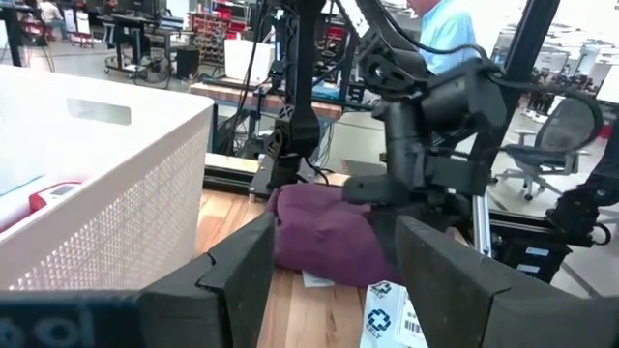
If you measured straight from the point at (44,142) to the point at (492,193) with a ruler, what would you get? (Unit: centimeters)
380.9 centimeters.
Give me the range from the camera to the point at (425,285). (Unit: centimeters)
8.5 centimeters.
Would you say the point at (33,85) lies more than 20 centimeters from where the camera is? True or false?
True.
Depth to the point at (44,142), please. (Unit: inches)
16.3 inches.
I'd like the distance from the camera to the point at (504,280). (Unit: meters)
0.063 meters.
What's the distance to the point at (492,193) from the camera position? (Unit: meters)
3.409 meters.
